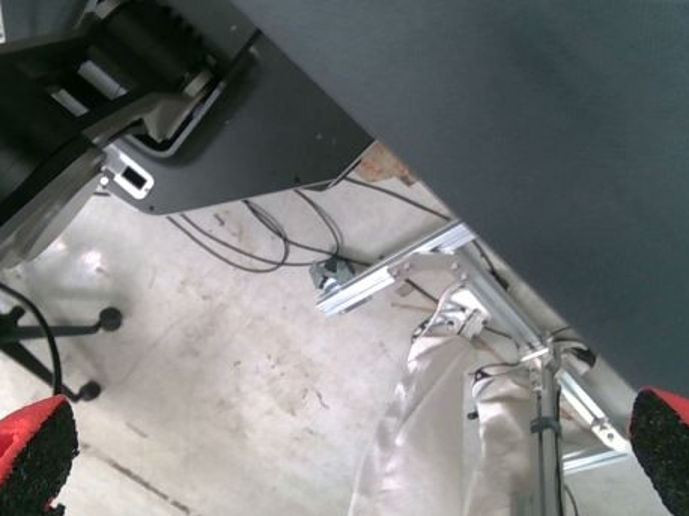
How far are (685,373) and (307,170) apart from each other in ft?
2.470

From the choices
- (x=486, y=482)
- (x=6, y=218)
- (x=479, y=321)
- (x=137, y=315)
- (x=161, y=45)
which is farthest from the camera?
(x=137, y=315)

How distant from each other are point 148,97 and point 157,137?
11.6 cm

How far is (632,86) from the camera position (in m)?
0.162

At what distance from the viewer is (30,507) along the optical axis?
77 mm

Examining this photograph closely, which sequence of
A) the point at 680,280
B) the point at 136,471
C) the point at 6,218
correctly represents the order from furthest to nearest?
the point at 136,471 > the point at 6,218 > the point at 680,280

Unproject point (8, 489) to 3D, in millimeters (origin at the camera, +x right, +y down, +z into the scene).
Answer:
(-43, 30, 71)

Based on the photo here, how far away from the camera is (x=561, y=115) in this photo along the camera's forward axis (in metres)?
0.170

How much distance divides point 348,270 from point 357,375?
429 mm

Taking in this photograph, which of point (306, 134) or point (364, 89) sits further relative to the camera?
point (306, 134)

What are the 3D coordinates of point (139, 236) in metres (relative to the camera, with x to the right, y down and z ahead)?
(-0.572, -0.059, 1.582)

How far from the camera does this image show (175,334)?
1.790m

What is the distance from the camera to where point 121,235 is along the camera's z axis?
5.232ft

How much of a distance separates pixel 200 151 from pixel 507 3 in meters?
0.813

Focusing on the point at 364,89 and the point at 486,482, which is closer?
the point at 364,89

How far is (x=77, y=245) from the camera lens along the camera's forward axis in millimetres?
1664

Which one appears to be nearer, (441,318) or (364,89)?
(364,89)

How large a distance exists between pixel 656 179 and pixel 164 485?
102.89 inches

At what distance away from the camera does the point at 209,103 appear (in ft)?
2.758

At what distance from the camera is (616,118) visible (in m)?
0.168

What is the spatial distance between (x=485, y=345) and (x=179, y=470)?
58.63 inches

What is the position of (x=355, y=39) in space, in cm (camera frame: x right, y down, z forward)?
(0.3, -6.3, 17.0)

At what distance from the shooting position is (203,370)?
186.7 cm
